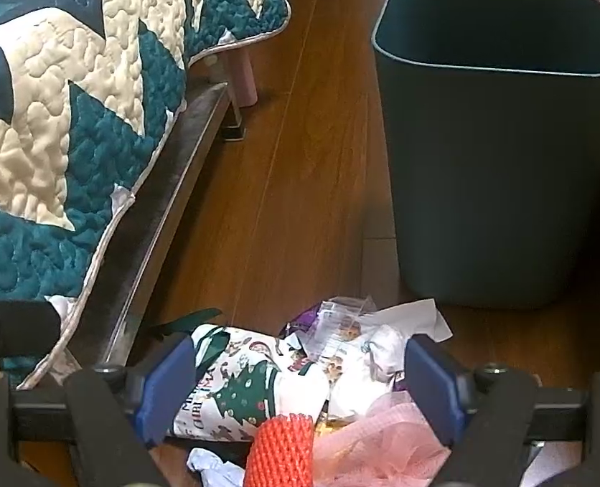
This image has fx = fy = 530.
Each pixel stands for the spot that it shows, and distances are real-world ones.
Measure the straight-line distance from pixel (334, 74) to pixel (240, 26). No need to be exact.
31 centimeters
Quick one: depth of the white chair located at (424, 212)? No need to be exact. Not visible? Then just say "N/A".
N/A
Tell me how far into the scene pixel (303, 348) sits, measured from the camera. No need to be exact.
47 centimeters
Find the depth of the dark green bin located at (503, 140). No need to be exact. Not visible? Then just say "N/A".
38 centimeters
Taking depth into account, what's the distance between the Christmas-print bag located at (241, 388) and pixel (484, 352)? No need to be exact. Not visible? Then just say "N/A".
25 centimeters
